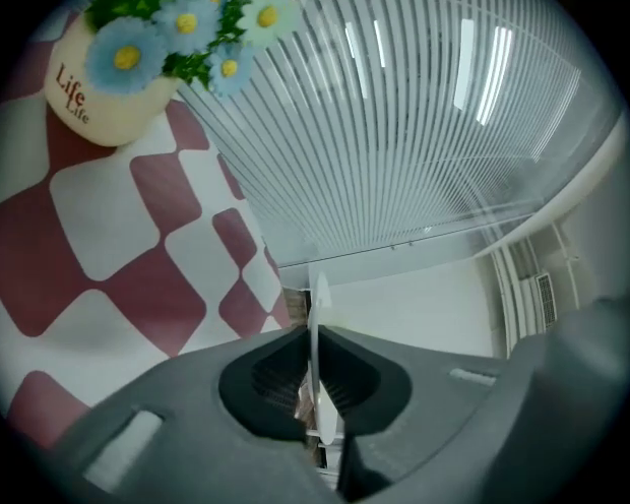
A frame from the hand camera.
* **nearer item, pixel (379, 167) vs pixel (238, 121):** pixel (238, 121)
* **line length pixel (238, 121) to pixel (446, 192) (centimeters):** 64.7
* **pixel (373, 301) depth from viewpoint (centimeters):** 187.1
